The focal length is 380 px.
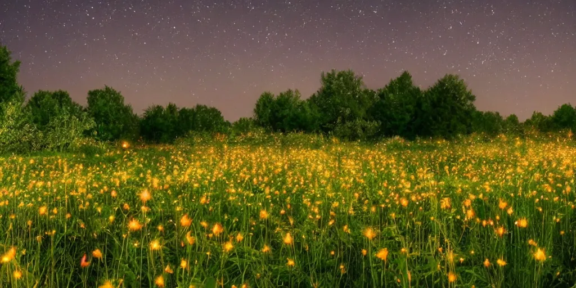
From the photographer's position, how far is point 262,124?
144 feet

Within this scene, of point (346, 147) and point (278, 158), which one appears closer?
point (278, 158)

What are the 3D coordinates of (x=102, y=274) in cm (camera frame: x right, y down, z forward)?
(-161, 114, 329)

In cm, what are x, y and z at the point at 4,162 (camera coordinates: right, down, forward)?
(-818, 54, 1094)

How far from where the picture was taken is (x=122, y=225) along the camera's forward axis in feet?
12.9

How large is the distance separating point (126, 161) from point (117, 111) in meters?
49.7

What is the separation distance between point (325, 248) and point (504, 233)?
1973mm

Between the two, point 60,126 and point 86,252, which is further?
point 60,126

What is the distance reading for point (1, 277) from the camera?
8.76 feet

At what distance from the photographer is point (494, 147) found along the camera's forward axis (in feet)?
50.9

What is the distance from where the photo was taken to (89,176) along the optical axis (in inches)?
297

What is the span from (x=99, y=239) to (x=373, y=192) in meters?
3.86

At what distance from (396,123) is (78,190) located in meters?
34.8

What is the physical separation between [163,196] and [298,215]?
6.05 ft

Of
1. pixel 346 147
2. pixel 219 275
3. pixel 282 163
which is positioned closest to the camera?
pixel 219 275

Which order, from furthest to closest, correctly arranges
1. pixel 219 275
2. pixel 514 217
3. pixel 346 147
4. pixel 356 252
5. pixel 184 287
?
pixel 346 147
pixel 514 217
pixel 356 252
pixel 219 275
pixel 184 287

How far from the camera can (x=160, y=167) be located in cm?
970

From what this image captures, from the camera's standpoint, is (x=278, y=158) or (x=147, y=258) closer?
(x=147, y=258)

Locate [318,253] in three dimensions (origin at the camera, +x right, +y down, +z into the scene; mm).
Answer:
(290, 1034, 3580)

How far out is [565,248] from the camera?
3.71 meters

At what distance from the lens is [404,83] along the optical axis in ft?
150

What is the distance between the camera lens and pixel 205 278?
286 cm

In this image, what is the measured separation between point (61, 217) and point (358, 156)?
977 cm
